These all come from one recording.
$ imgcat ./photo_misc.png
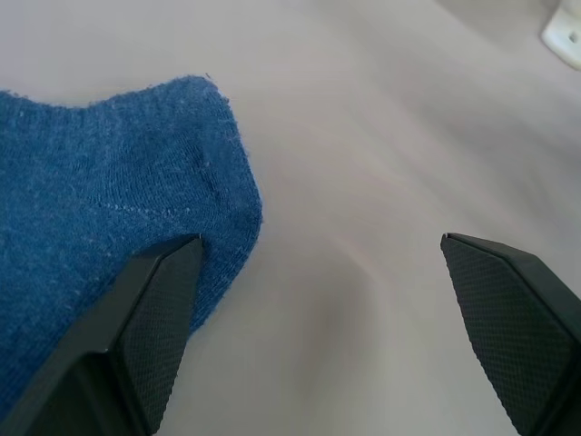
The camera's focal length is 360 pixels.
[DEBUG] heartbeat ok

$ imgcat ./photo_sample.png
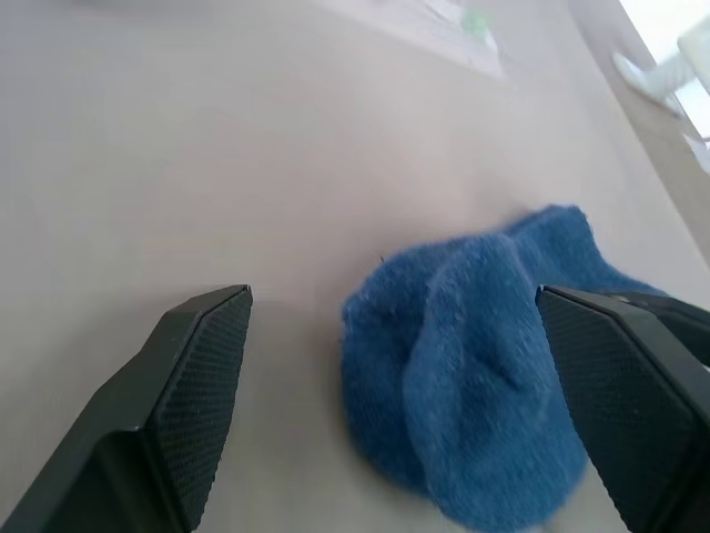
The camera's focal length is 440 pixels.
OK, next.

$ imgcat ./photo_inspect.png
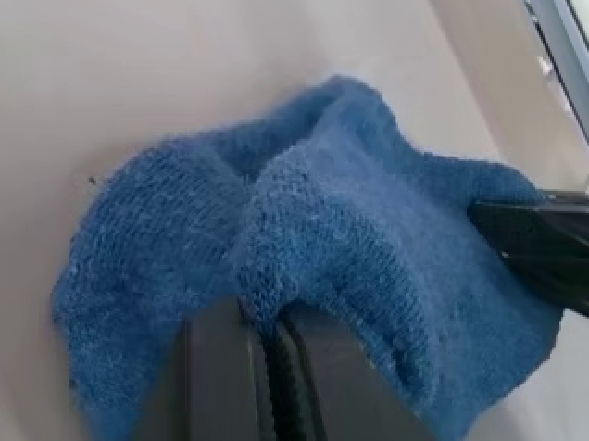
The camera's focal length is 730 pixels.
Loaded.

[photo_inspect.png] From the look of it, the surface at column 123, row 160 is fourteen centimetres from the camera.
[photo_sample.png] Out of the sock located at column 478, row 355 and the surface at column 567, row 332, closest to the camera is the surface at column 567, row 332.
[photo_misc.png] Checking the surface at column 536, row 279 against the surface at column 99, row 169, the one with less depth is the surface at column 536, row 279.
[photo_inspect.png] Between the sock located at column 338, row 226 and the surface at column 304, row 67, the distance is twelve centimetres.
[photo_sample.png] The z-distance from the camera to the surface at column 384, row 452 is ten centimetres.
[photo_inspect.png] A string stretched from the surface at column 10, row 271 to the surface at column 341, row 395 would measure six centimetres.
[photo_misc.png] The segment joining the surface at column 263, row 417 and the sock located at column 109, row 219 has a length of six centimetres.
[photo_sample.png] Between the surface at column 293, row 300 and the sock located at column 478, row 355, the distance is five centimetres.
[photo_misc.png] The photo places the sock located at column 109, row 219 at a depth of nine centimetres.
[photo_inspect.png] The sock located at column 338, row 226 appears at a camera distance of ten centimetres.
